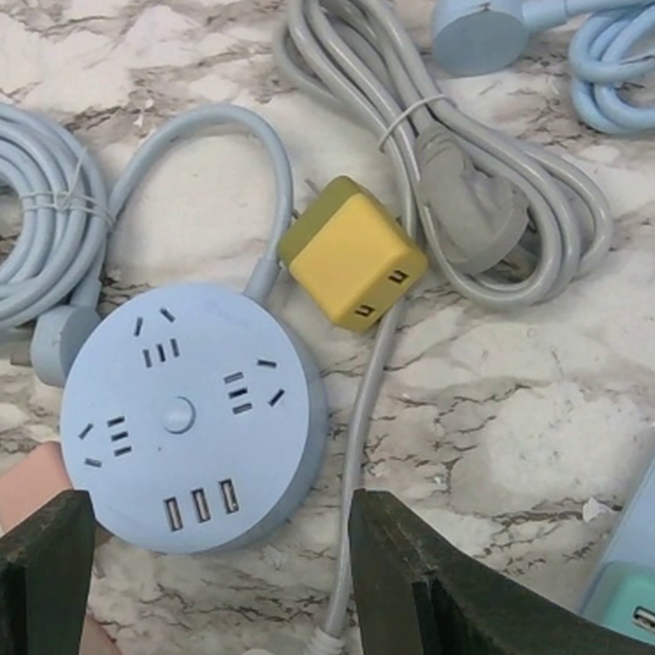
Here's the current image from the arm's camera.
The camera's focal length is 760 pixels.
[request] Of the yellow plug or the round blue socket hub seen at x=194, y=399, which would a right-moving sweep hit last?
[reply] the yellow plug
[request] In photo terms, if a rope tied to the round blue socket hub is pulled rightwards, does the round blue socket hub move toward the centre or away from the centre?
[reply] toward the centre
[request] Does the yellow plug need a smaller clear spot on the shelf than the round blue socket hub before the robot sets it down?
[reply] yes
[request] If the items were listed from top to bottom as they appear in the image, would the round blue socket hub come after the yellow plug?
[reply] yes
[request] If a gripper can open just wide enough to grasp the round blue socket hub, can it open wide enough to grasp the yellow plug?
[reply] yes
